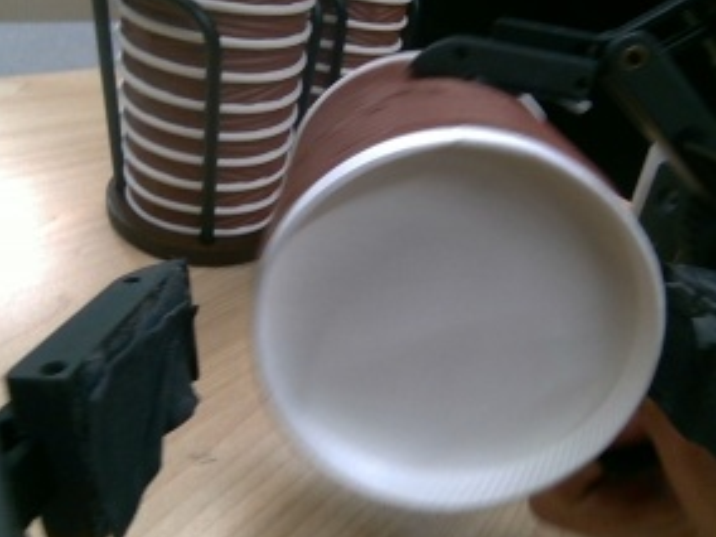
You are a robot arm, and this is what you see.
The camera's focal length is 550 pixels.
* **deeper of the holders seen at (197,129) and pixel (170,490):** The holders seen at (197,129)
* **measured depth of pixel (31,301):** 9.6 inches
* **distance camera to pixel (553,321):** 3.4 inches
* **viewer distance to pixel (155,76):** 9.3 inches
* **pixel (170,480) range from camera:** 7.5 inches
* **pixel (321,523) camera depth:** 7.5 inches
